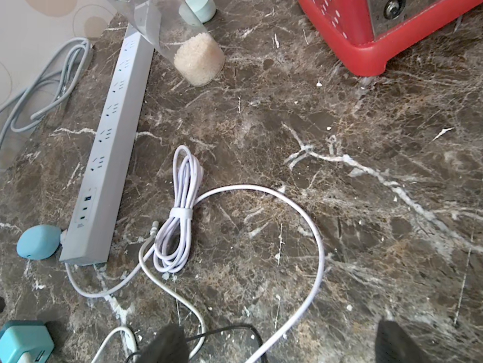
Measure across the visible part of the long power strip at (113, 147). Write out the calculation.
Real size: about 5.3 cm
Endpoints: (93, 143), (131, 152)
Size in the image = sqrt((131 - 93)^2 + (152 - 143)^2) = 39 px
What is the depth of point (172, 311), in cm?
29.9
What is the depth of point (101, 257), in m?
0.357
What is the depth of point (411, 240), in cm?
23.3
